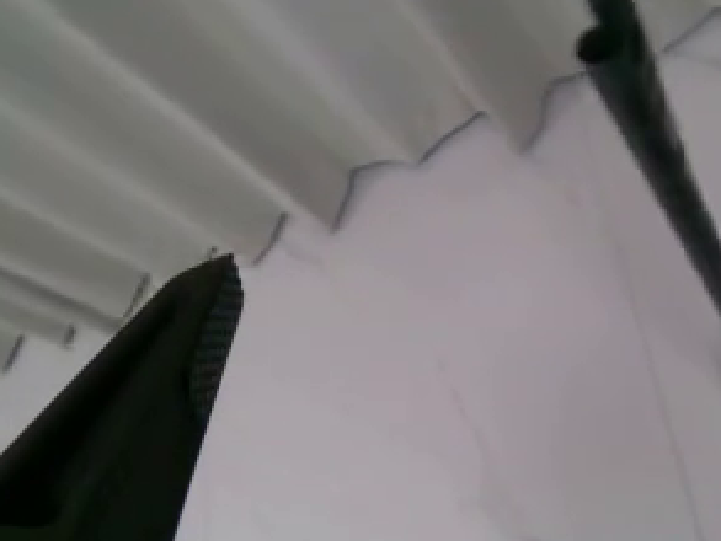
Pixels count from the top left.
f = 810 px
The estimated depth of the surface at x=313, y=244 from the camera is 1.53 m.
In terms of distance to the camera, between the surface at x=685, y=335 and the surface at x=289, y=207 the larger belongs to the surface at x=289, y=207.
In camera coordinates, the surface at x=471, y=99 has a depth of 1.25 m.
